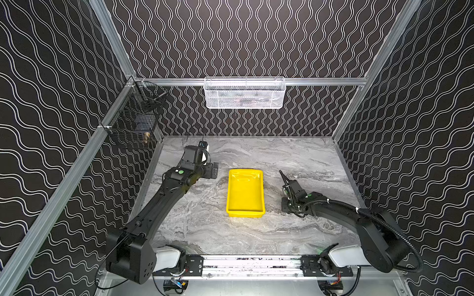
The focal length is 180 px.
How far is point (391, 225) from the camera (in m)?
0.457
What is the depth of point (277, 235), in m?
0.842
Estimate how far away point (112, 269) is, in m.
0.423
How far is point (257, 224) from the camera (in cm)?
86.5
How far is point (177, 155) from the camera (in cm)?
113.8
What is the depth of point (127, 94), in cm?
85.5
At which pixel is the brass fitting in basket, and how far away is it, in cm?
(146, 134), 82.9 cm
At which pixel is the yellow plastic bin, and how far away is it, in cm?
(246, 198), 93.0 cm
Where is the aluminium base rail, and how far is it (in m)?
(278, 266), 0.772 m
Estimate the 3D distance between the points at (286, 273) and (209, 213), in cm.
42.0
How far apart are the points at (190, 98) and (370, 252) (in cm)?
102.2
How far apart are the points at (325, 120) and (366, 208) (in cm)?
55.4
